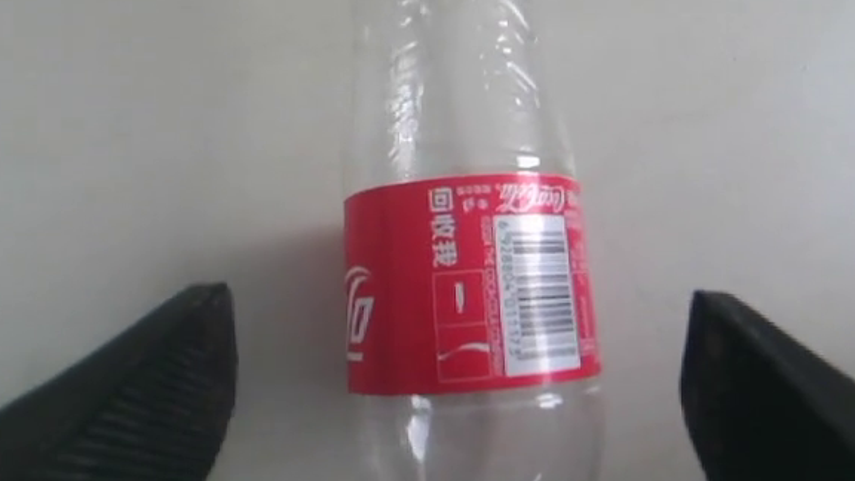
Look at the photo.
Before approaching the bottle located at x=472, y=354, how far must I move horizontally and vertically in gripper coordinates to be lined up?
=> right 0.1 cm; down 2.4 cm
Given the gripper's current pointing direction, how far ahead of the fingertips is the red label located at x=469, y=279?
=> 3.9 cm
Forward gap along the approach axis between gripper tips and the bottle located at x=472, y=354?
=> 3.0 cm
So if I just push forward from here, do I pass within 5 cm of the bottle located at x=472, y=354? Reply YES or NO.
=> YES
